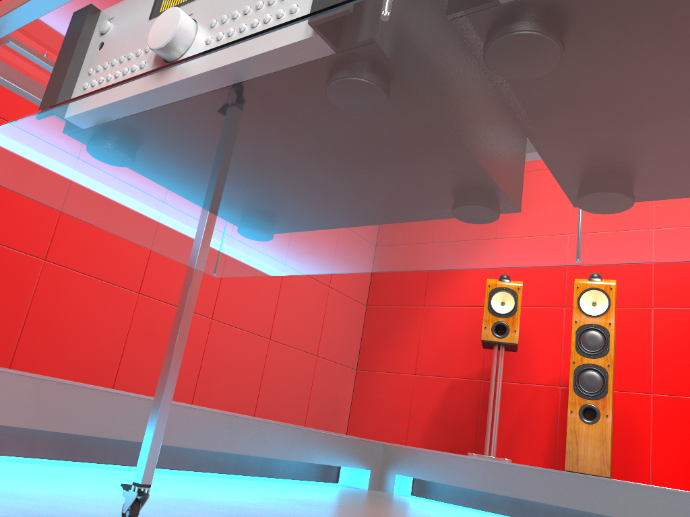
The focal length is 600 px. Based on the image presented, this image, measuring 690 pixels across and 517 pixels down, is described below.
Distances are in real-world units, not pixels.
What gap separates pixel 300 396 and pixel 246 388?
0.51m

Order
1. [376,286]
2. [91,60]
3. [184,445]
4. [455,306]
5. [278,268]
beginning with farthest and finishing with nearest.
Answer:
1. [376,286]
2. [455,306]
3. [184,445]
4. [278,268]
5. [91,60]

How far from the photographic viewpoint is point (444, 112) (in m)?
0.49

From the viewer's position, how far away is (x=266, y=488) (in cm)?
227

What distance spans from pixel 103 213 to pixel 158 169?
25 centimetres

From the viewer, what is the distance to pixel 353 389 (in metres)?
4.47

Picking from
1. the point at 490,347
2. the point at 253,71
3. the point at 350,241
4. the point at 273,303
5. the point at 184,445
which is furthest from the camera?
the point at 273,303

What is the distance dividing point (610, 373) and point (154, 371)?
2.30 meters

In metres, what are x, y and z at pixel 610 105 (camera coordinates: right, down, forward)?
(0.20, -0.11, 0.45)

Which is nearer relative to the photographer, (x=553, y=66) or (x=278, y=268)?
(x=553, y=66)

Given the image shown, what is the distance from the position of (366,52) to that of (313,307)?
371 centimetres

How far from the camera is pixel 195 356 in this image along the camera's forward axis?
128 inches

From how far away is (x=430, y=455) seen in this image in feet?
10.2

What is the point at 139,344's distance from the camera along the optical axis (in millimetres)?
2975

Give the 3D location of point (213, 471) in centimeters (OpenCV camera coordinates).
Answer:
(-56, 91, 255)

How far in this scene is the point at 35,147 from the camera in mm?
704

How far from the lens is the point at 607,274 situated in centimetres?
370

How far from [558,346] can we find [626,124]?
138 inches

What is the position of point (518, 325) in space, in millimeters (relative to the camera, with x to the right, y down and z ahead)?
(978, 378, 3370)

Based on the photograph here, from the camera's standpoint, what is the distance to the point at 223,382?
341 cm

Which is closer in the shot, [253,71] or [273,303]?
[253,71]

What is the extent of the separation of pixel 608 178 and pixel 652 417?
10.7 feet

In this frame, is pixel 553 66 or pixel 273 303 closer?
pixel 553 66
